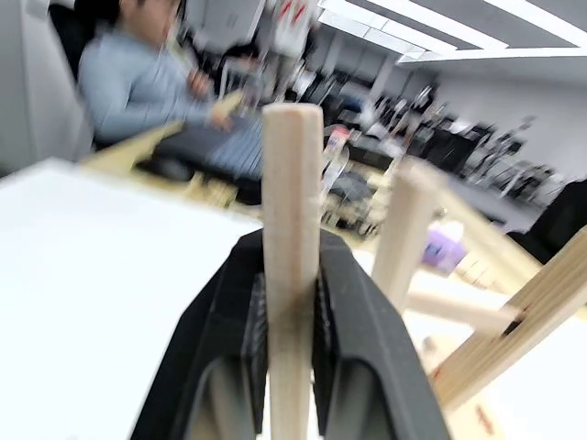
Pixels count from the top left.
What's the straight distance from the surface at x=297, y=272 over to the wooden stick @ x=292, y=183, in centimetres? 2.1 centimetres.
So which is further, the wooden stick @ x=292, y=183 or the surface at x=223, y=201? The surface at x=223, y=201.
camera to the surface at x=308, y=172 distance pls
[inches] 2.5 inches.
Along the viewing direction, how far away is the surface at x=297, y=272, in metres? 0.066 metres.
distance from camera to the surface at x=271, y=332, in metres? 0.072 metres.
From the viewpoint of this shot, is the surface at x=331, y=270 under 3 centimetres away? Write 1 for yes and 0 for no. 0
